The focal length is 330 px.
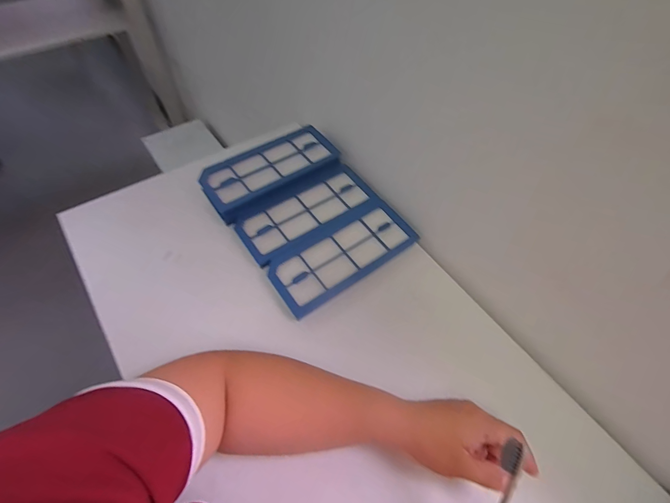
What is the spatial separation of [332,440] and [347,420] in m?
0.024

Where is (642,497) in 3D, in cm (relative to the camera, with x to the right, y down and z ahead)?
(30.5, 24.4, 32.9)

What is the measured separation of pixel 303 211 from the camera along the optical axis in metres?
0.480

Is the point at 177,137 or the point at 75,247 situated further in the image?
the point at 177,137

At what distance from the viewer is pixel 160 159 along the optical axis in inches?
37.53

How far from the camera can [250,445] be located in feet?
0.960

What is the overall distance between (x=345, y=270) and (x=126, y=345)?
278 mm

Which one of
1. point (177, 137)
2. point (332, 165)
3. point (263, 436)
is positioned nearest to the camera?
point (263, 436)

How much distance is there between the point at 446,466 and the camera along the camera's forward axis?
286mm

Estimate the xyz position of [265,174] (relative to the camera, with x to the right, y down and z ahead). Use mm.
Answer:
(-103, -113, 486)

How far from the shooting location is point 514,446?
24.2 cm

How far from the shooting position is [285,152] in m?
0.515

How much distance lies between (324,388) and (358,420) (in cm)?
4.2

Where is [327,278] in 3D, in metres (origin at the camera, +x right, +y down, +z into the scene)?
(-0.010, 0.034, 0.424)

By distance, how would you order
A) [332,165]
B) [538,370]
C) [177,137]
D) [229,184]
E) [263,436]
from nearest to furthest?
[263,436] → [538,370] → [229,184] → [332,165] → [177,137]

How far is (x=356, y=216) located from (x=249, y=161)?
184mm

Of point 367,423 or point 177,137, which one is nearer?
point 367,423

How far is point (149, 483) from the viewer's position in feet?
0.652

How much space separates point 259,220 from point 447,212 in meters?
0.273

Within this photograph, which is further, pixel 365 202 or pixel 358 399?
pixel 365 202

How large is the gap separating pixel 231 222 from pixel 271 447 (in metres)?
0.291

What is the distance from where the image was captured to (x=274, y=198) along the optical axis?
48.5 cm

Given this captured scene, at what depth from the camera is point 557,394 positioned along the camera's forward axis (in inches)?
15.15
